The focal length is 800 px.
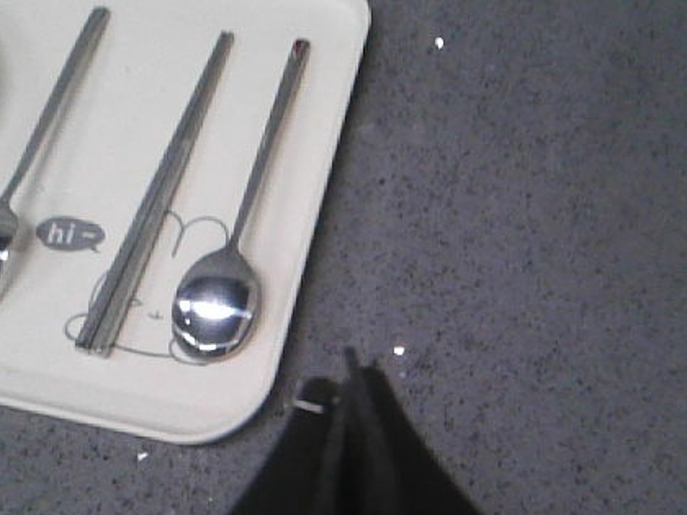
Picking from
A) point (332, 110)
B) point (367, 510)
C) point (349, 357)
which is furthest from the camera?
point (332, 110)

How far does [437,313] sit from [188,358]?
0.357ft

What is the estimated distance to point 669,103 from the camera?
41.0cm

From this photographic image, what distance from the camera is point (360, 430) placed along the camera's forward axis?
0.096 m

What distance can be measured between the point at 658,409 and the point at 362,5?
0.246m

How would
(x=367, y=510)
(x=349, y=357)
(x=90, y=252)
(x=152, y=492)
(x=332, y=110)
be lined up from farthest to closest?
(x=332, y=110)
(x=90, y=252)
(x=349, y=357)
(x=152, y=492)
(x=367, y=510)

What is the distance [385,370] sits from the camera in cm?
34.2

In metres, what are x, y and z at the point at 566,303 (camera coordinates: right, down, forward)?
(0.098, 0.020, 0.357)

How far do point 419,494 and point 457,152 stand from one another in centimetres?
32.6

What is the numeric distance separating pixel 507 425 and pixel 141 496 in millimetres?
147

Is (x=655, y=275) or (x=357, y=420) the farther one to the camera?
(x=655, y=275)

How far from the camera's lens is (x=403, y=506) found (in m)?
0.080

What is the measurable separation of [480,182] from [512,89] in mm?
62

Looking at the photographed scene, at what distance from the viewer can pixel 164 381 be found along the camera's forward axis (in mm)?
338

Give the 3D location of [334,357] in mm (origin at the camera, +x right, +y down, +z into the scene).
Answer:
(-4, 42, 345)

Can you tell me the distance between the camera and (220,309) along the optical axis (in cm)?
34.4

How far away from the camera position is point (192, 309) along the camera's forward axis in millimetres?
345

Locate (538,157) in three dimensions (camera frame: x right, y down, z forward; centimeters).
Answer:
(9.6, -4.9, 39.4)

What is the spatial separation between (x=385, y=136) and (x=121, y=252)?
139mm

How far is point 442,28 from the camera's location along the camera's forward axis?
435mm

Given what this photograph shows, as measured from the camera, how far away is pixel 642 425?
0.332 metres

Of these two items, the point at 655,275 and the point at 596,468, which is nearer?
the point at 596,468

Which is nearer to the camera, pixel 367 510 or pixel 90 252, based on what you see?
pixel 367 510
